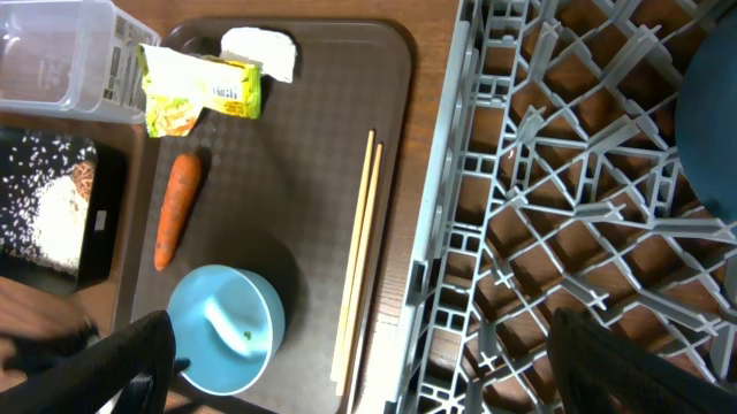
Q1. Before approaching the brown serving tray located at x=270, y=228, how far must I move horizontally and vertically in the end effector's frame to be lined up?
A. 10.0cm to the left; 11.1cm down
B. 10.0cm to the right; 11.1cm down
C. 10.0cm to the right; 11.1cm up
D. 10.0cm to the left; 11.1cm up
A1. A.

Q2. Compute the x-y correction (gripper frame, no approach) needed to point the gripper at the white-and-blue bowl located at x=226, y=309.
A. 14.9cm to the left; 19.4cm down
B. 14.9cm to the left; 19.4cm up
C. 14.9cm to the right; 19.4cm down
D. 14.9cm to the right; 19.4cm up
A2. A.

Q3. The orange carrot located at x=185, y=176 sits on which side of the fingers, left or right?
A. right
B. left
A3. B.

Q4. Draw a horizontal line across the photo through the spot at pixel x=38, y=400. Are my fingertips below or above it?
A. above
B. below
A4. A.

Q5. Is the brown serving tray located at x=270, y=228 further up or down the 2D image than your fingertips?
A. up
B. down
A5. A.

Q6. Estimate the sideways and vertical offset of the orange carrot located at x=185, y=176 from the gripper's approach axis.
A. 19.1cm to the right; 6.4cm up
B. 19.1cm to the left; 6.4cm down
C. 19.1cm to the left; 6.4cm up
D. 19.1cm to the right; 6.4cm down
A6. B.

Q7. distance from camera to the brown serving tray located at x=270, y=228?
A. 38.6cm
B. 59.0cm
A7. A.

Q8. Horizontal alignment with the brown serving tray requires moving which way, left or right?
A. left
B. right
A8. A.

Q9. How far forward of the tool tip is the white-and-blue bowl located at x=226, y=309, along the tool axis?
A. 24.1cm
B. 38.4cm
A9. A.

